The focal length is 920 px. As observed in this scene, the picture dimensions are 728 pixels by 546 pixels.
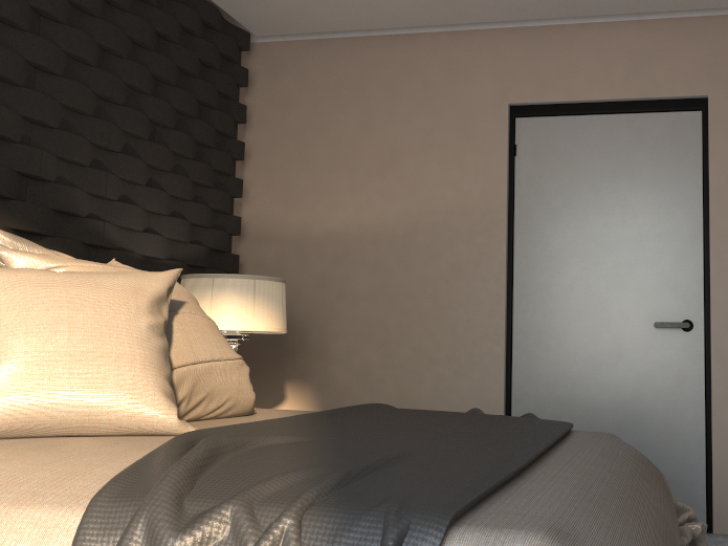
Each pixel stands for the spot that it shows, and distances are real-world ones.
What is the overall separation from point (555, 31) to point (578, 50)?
0.52 ft

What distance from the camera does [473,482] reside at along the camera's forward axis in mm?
1431

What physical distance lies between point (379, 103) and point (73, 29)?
1759 mm

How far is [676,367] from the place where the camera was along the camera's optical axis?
433 centimetres

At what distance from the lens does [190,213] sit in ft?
14.6

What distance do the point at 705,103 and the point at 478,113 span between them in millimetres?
1146

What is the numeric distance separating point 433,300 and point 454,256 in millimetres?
249

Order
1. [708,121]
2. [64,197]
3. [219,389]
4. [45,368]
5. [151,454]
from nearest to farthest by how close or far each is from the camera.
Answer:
[151,454] < [45,368] < [219,389] < [64,197] < [708,121]

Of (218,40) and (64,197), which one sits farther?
(218,40)

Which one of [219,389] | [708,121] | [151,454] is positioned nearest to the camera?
[151,454]

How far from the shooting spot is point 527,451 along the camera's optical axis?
70.9 inches

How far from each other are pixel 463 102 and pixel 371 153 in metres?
0.56

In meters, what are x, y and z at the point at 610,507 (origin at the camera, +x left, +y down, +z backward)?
(-0.42, 0.40, -1.54)

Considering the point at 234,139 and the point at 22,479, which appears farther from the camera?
the point at 234,139

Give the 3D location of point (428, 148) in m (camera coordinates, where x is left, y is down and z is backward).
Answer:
(-0.34, -0.65, -4.80)

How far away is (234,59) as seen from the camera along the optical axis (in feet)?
15.9

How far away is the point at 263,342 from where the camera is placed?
500 centimetres

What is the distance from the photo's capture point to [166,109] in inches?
166

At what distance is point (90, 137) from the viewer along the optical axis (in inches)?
147

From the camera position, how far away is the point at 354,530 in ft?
4.18

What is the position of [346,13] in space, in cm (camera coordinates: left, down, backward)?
(9, -131, -465)

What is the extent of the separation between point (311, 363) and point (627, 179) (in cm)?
189

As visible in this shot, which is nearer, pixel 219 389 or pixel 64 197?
pixel 219 389
